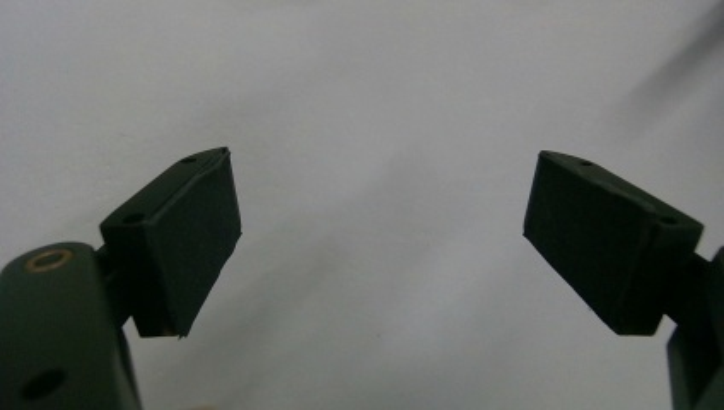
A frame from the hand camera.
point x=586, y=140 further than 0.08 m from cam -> Yes
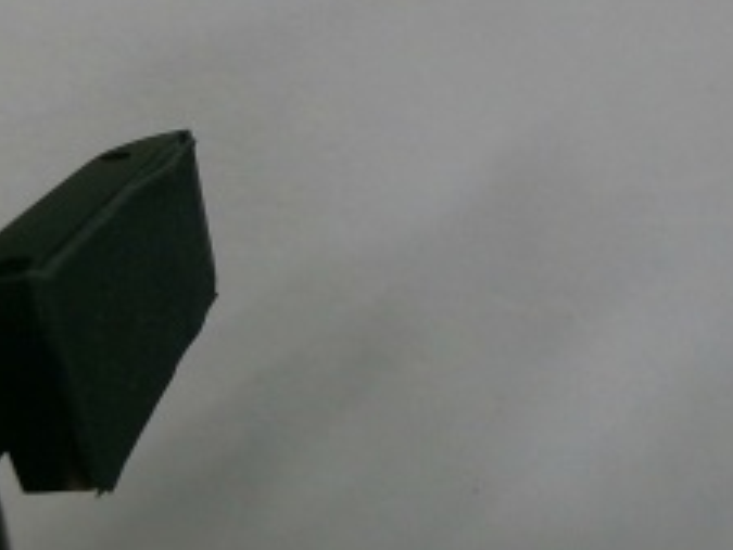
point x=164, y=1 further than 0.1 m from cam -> Yes
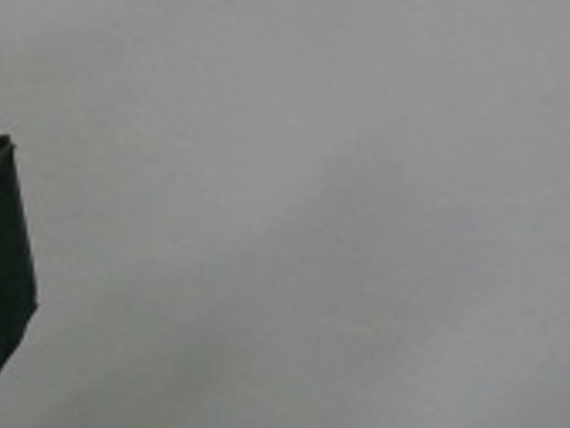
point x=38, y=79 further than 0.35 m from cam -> No
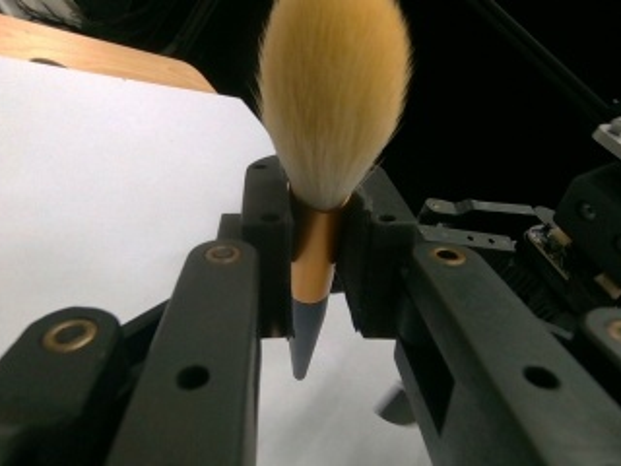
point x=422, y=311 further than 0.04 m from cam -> Yes
